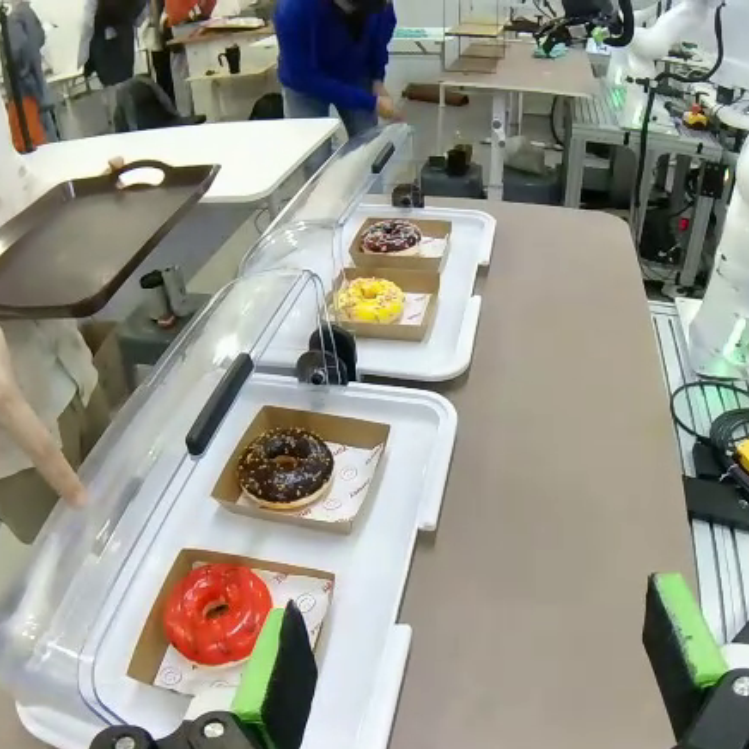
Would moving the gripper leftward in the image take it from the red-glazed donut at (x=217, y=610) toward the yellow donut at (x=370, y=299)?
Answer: No.
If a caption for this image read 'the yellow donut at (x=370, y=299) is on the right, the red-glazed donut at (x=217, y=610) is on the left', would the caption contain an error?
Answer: No.
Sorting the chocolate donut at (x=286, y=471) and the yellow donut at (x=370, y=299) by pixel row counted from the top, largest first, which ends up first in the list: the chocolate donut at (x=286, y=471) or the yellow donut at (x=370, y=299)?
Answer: The chocolate donut.
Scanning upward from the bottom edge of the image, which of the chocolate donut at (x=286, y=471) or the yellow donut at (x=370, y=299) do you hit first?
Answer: The chocolate donut.
